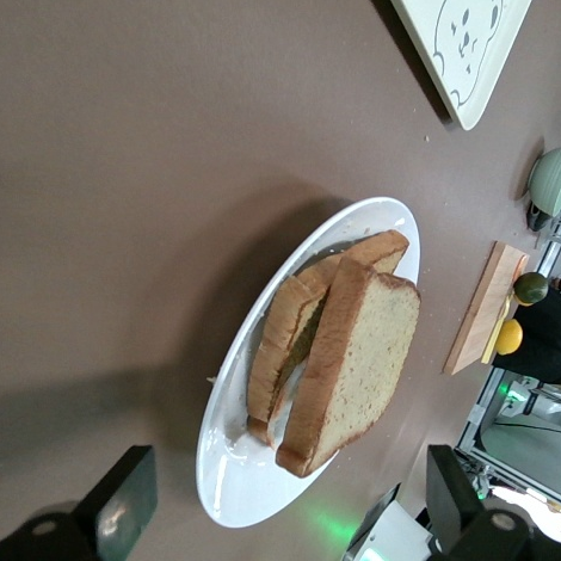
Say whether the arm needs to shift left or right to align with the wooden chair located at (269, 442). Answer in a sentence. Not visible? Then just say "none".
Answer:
none
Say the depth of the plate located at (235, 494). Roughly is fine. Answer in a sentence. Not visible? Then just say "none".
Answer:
The estimated depth of the plate located at (235, 494) from the camera is 28 cm.
